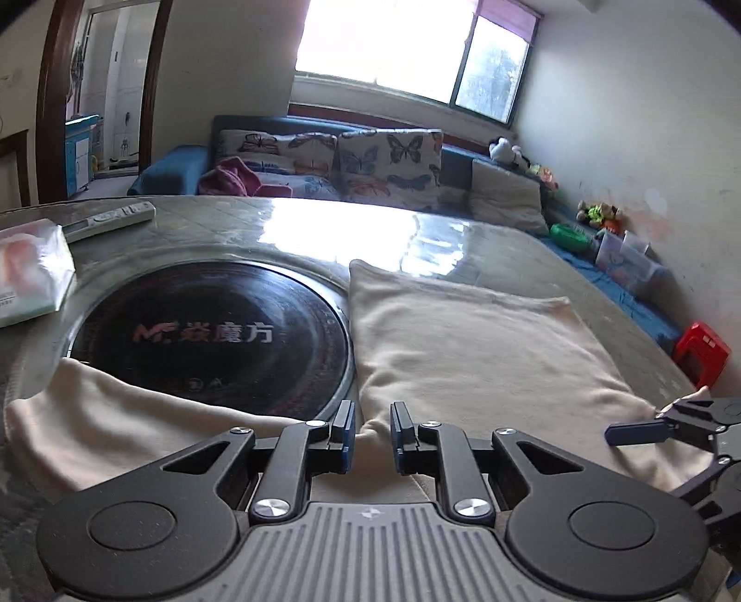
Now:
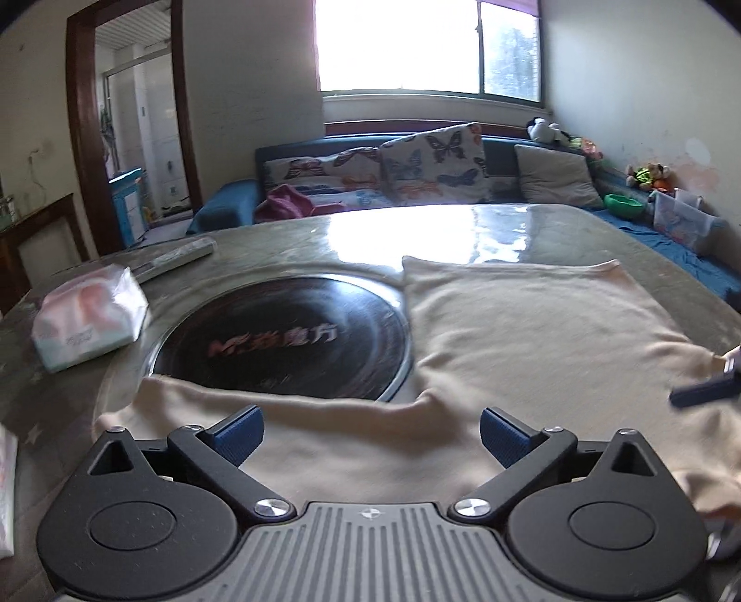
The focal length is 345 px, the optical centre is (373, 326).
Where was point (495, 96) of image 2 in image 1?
[464, 108]
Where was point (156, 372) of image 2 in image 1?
[75, 352]
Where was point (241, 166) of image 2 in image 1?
[197, 131]
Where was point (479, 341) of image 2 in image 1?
[426, 366]
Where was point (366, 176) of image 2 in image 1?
[318, 163]
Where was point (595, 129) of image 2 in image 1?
[556, 160]
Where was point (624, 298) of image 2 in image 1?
[571, 338]
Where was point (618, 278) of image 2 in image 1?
[567, 316]
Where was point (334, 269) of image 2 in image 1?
[276, 260]
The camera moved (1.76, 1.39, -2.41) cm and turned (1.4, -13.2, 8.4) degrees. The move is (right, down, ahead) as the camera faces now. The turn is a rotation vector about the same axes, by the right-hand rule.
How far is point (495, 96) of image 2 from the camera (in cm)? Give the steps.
In image 1: (464, 108)
Lens distortion: too large to triangulate
Estimated depth ≈ 239.5 cm
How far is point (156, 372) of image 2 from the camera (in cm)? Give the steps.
In image 1: (75, 352)
Lens distortion: too large to triangulate
Estimated depth ≈ 25.7 cm
